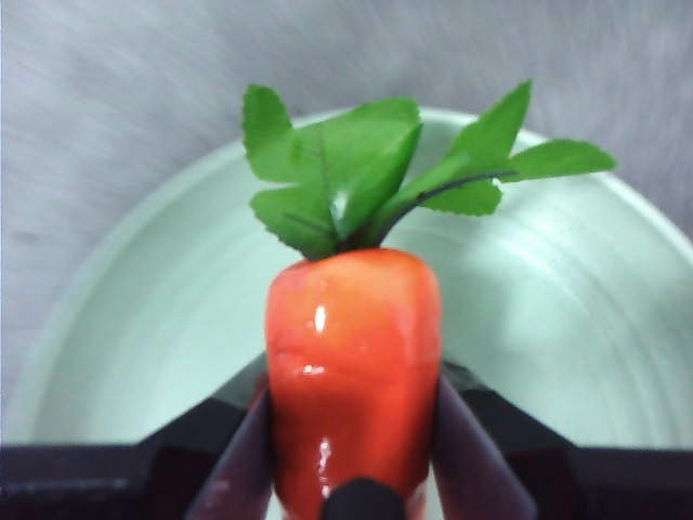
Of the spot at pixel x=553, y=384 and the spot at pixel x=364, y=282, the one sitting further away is the spot at pixel x=553, y=384.
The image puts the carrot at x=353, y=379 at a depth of 9.3 centimetres.
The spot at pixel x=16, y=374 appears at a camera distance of 17.7 centimetres.
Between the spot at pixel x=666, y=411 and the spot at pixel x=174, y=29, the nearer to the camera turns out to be the spot at pixel x=666, y=411.
